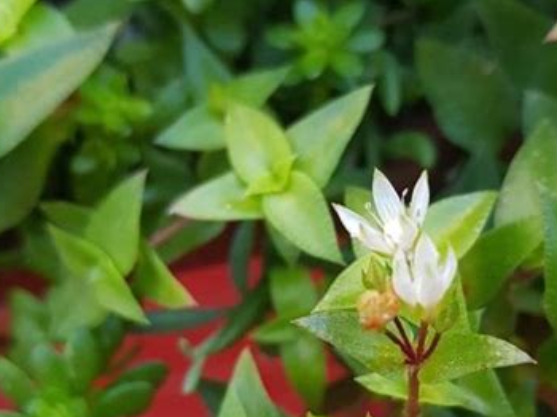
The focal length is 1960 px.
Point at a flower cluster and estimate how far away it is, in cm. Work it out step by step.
Pixel: (405, 244)
Edge pixels: (373, 177), (438, 307)
Apparent size = sqrt((438 - 373)^2 + (307 - 177)^2) = 145 px
Physical size: about 1.5 cm
Depth = focal length * physical size / apparent size = 1960 * 1.5 / 145 = 20.3 cm
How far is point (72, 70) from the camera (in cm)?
25.1
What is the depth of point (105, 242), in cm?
25.9
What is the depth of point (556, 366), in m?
0.246
